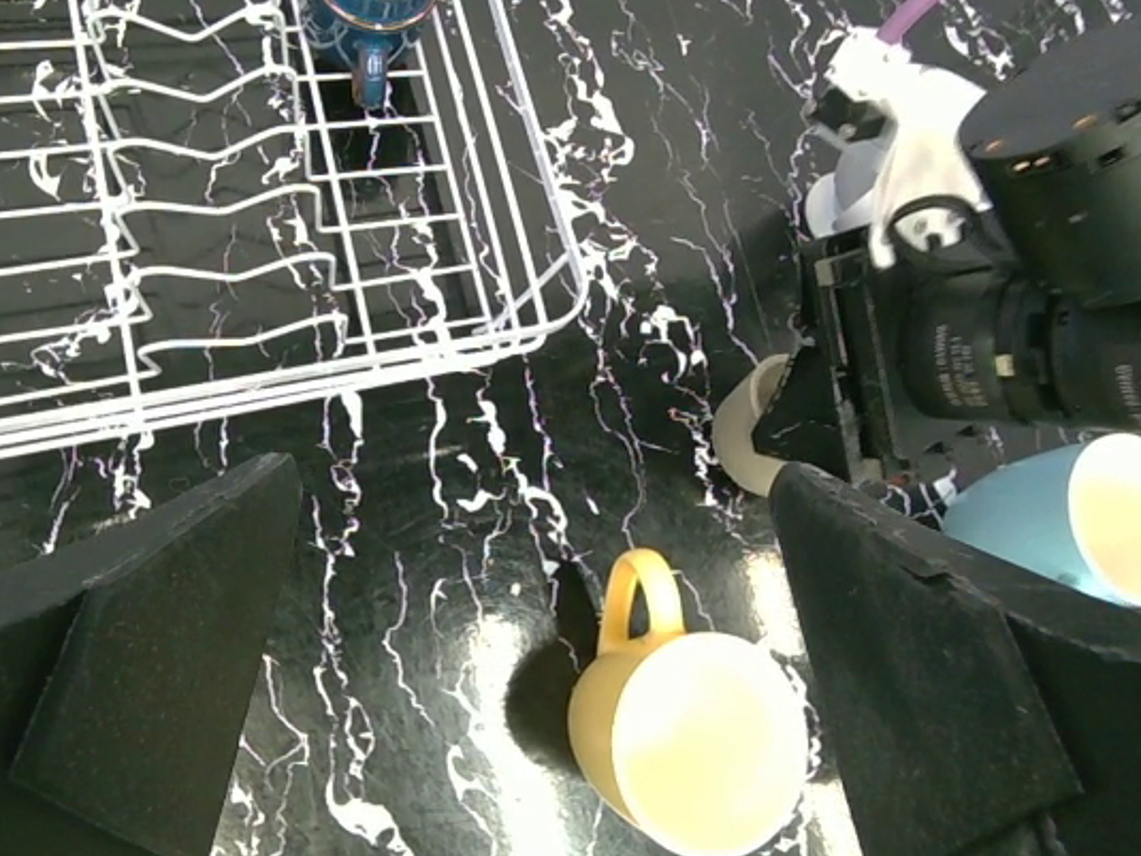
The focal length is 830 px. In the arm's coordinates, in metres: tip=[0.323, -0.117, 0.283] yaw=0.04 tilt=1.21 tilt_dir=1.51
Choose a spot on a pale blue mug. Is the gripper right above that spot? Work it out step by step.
Pale blue mug: at (1105, 515)
Where the gripper would land: (398, 599)
Error right in the picture ≈ 0.341 m
Error up in the picture ≈ 0.043 m
Picture right, in the arm's axes = (cos(yaw), sin(yaw)) = (cos(0.04), sin(0.04)) = (0.999, 0.040)
Picture up, in the arm's axes = (-sin(yaw), cos(yaw)) = (-0.040, 0.999)
Move = error right × picture right + error up × picture up = 0.341 × (0.999, 0.040) + 0.043 × (-0.040, 0.999) = (0.339, 0.057) m
New position = tip + move = (0.323, -0.117) + (0.339, 0.057) = (0.662, -0.060) m
Distance to move = √(0.339² + 0.057²) = 0.344 m
Lined up (within 0.02 m)? 0.344 ≥ 0.02, so no
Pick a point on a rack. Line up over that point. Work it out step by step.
Rack: at (143, 223)
Where the gripper would land: (398, 599)
Error right in the picture ≈ -0.142 m
Error up in the picture ≈ 0.180 m
Picture right, in the arm's axes = (cos(yaw), sin(yaw)) = (cos(0.04), sin(0.04)) = (0.999, 0.040)
Picture up, in the arm's axes = (-sin(yaw), cos(yaw)) = (-0.040, 0.999)
Move = error right × picture right + error up × picture up = -0.142 × (0.999, 0.040) + 0.180 × (-0.040, 0.999) = (-0.149, 0.174) m
New position = tip + move = (0.323, -0.117) + (-0.149, 0.174) = (0.174, 0.057) m
Distance to move = √((-0.149)² + 0.174²) = 0.229 m
Lined up already (within 0.02 m)? 0.229 ≥ 0.02, so no
